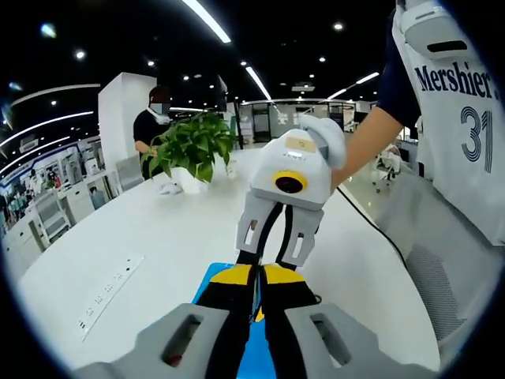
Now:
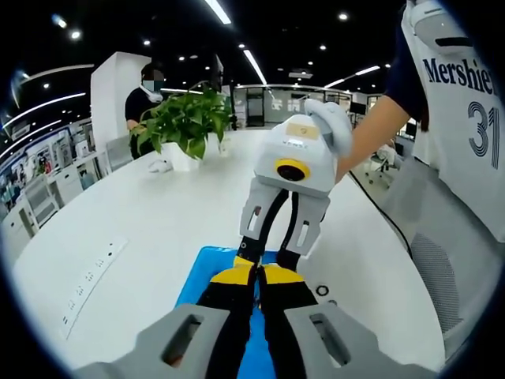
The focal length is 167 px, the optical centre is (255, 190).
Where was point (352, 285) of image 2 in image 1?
[344, 295]
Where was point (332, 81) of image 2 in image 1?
[334, 92]
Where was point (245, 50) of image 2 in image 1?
[247, 68]
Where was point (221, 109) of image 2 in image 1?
[226, 134]
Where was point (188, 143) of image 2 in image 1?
[197, 167]
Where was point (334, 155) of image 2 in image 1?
moved
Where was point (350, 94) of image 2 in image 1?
[353, 103]
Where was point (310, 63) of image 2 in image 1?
[311, 76]
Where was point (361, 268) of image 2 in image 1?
[354, 279]
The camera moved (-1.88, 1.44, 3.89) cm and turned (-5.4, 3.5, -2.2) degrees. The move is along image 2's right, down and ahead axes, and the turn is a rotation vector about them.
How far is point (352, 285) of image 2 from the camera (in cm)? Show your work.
Match in image 1: (344, 295)
Lens distortion: too large to triangulate
Depth ≈ 18.5 cm
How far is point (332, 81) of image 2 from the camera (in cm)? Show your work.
Match in image 1: (334, 92)
Lens distortion: too large to triangulate
Depth ≈ 449.3 cm
